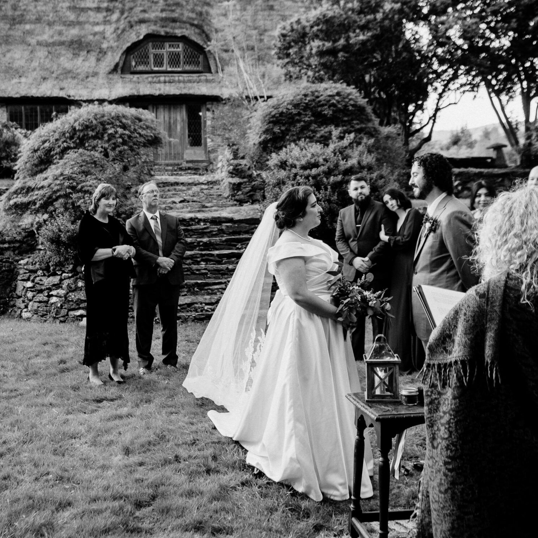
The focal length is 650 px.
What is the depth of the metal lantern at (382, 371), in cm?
340.2
